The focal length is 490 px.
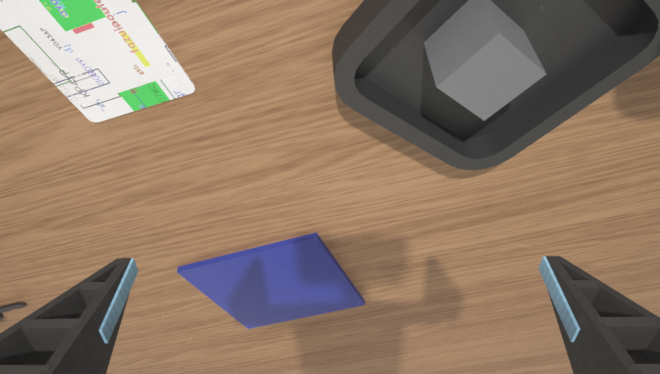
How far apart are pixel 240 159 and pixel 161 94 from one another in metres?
0.05

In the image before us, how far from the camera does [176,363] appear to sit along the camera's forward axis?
45.3cm

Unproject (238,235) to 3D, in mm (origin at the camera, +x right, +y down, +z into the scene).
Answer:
(-56, 30, 298)

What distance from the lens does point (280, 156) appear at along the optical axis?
246 millimetres

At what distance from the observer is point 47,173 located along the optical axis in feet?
0.81

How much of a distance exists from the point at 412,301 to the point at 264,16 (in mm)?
258

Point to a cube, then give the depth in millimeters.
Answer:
[482,58], 168 millimeters

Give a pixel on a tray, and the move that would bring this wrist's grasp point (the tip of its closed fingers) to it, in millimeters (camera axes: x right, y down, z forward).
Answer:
(445, 129), offset (53, -45, 117)

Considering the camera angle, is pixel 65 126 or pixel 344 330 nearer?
pixel 65 126

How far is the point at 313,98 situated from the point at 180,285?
0.627 ft

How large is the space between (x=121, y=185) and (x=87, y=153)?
0.03 metres

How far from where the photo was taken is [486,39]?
0.540 feet

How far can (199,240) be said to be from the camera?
30.0cm

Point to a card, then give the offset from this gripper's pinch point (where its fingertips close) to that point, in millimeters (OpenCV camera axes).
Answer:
(96, 53), offset (-95, -71, 82)

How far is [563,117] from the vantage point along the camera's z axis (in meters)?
0.21

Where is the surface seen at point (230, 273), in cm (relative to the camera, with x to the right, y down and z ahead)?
(-6.6, 5.8, 32.4)

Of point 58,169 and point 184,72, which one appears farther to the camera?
point 58,169

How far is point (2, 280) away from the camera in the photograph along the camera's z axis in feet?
1.07

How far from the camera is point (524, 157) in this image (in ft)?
0.83

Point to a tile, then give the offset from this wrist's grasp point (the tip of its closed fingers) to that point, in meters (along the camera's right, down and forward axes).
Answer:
(275, 282), offset (-0.039, 0.048, 0.223)

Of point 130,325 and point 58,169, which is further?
point 130,325
